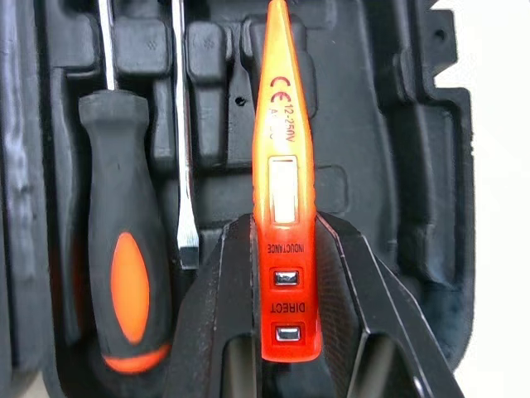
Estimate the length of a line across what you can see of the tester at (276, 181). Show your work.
True size ~ 1.8 cm
Edges: (252, 182), (314, 180)
Size in the image = sqrt((314 - 252)**2 + (182 - 180)**2) = 62 px
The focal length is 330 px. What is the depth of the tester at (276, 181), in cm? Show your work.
Depth = focal length * true size / size in the image = 330 * 1.8 / 62 = 9.6 cm
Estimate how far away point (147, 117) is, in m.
0.112
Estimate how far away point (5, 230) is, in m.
0.099
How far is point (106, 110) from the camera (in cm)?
10.6
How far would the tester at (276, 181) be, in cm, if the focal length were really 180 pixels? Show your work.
Depth = focal length * true size / size in the image = 180 * 1.8 / 62 = 5.2 cm
